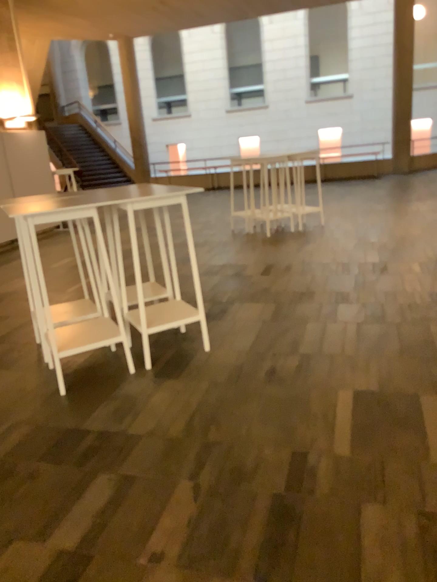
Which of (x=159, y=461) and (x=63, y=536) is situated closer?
(x=63, y=536)

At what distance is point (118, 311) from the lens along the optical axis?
3.46 meters

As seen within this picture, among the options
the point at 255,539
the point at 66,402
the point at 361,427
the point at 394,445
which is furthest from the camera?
the point at 66,402

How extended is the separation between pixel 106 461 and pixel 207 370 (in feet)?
3.34

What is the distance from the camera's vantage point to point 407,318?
12.5 feet

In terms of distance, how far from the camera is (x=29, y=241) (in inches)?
128

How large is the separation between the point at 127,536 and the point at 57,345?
1498 mm

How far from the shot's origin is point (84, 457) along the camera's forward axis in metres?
2.42

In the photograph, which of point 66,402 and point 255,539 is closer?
point 255,539

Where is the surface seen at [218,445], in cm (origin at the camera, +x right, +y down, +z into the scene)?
(1, 81, 242)

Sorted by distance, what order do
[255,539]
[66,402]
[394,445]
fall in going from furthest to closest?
1. [66,402]
2. [394,445]
3. [255,539]

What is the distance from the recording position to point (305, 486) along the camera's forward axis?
2.08 meters

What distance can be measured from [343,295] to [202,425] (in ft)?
7.56

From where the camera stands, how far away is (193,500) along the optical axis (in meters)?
2.06

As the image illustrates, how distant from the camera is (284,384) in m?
2.95

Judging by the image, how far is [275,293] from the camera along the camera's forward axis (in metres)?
4.66

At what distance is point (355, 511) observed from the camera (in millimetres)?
1923

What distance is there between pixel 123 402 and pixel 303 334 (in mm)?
1479

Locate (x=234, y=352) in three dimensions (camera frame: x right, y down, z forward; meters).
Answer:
(0.12, 0.49, 3.46)

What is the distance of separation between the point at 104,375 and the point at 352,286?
257cm

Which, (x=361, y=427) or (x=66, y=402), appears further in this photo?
(x=66, y=402)

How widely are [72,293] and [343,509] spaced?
3181 mm

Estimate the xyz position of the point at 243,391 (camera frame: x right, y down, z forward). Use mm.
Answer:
(158, 648, 2924)
